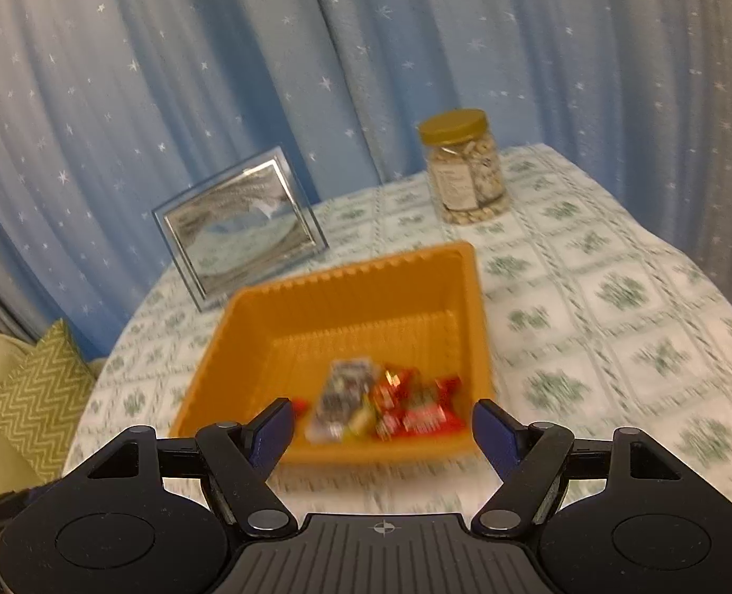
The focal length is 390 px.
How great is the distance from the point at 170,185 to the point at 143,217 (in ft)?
0.413

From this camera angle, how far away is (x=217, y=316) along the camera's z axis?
551 mm

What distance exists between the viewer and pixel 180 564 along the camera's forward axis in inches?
1.66

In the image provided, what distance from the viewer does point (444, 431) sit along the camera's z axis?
264 millimetres

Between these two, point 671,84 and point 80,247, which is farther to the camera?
point 80,247

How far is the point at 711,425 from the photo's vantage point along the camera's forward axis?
199 millimetres

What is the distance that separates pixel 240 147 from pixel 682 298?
2.605ft

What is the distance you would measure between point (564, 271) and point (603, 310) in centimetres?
7.1

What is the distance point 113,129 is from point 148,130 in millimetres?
96

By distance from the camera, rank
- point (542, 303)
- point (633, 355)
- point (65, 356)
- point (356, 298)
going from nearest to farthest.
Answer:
point (633, 355) → point (542, 303) → point (356, 298) → point (65, 356)

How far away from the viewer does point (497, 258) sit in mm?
441

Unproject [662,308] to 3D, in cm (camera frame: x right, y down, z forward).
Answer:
(28.0, 0.8, 29.8)

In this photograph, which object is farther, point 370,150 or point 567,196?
point 370,150

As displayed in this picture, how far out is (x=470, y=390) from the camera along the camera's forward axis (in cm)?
26.0

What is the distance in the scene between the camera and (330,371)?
1.192 feet

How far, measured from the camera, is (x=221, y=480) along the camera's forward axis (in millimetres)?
67

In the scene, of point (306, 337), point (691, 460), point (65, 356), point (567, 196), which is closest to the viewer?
point (691, 460)

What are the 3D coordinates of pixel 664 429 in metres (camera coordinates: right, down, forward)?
(0.219, 0.096, 0.218)

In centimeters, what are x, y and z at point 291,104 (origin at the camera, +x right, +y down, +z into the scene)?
(-13.8, -35.0, 65.2)

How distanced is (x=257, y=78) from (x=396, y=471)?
2.455 feet

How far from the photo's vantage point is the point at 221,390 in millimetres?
370

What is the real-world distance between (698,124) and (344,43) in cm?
87.4
